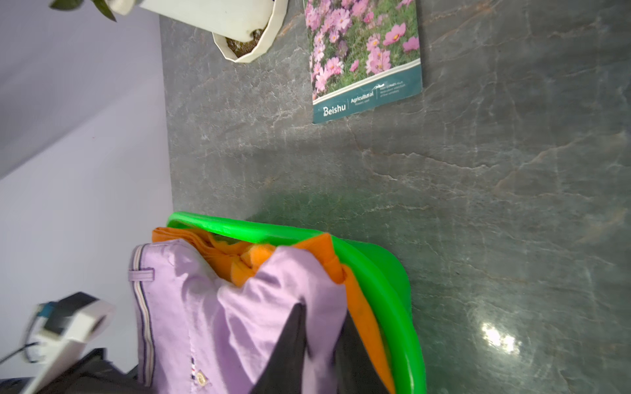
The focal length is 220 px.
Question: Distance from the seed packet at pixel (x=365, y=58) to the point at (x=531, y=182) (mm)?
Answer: 150 millimetres

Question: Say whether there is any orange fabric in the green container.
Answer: Yes, there is orange fabric in the green container.

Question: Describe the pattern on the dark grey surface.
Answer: It has a marble-like pattern with thin, pale, irregular veins.

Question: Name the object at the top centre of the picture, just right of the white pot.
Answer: It is a packet with a picture of pink flowers on it.

